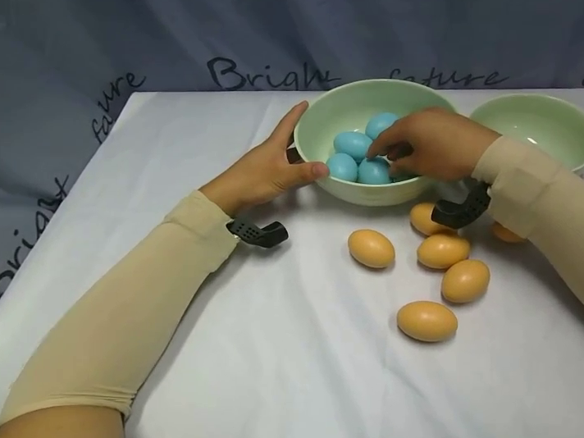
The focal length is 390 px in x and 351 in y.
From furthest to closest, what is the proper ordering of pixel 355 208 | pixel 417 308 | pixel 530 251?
pixel 355 208 → pixel 530 251 → pixel 417 308

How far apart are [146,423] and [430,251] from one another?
33.8 cm

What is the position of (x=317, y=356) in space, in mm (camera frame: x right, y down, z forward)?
(25, 155, 388)

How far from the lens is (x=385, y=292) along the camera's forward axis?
41.4cm

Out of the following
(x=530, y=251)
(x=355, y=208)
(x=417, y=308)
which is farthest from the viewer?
(x=355, y=208)

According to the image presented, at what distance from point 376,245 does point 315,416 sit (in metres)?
0.200

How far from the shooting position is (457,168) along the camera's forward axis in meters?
0.357

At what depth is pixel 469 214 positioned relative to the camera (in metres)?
0.356

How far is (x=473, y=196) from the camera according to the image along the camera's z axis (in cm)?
35.6

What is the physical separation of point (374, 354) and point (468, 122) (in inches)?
10.74

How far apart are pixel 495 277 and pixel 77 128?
23.98 inches

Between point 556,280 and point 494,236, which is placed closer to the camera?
point 556,280

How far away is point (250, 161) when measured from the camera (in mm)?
462

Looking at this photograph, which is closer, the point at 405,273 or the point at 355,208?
the point at 405,273

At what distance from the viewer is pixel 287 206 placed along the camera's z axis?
516mm

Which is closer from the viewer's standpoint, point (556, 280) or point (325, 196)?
point (556, 280)

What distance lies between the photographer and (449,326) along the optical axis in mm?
358

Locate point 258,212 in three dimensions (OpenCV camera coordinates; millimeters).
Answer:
(-42, -10, 518)

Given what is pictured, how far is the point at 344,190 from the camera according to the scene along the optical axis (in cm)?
46.3

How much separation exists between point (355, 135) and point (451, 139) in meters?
0.198

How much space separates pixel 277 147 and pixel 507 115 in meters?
0.284

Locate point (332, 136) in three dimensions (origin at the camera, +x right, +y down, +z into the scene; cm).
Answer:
(5.5, -12.4, 53.0)

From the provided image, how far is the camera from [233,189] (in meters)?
0.448
